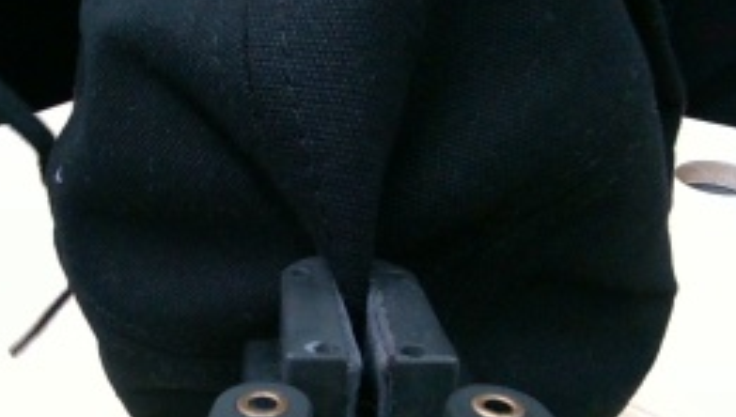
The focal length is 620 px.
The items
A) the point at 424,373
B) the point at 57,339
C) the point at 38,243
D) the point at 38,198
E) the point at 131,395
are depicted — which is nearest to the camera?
the point at 424,373

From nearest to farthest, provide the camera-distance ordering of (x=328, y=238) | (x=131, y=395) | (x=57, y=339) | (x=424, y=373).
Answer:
1. (x=424, y=373)
2. (x=328, y=238)
3. (x=131, y=395)
4. (x=57, y=339)

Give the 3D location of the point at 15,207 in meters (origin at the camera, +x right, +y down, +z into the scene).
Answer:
(-0.274, -0.002, 0.446)

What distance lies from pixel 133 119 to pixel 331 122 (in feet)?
0.130

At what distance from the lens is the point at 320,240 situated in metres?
0.102

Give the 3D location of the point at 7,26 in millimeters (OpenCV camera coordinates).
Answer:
(-652, -332, 1055)

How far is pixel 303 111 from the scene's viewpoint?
93 mm

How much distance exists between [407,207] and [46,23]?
1214 millimetres

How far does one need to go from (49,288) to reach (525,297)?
0.316m

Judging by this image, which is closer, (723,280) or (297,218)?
(297,218)

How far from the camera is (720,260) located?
358 millimetres

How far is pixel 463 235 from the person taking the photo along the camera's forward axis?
0.399 feet

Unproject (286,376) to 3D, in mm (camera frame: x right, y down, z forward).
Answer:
(-10, 21, 76)

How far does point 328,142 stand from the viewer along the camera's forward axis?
9.4cm

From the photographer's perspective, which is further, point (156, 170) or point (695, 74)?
point (695, 74)

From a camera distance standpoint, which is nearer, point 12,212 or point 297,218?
point 297,218

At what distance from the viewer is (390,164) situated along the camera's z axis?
114 millimetres

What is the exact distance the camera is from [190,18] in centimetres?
9.8

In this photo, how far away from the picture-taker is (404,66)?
0.097 meters

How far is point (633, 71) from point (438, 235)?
0.138 feet

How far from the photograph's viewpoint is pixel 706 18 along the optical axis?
1.572 m

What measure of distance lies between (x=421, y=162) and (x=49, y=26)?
3.993 ft

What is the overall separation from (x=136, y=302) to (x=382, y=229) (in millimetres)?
53
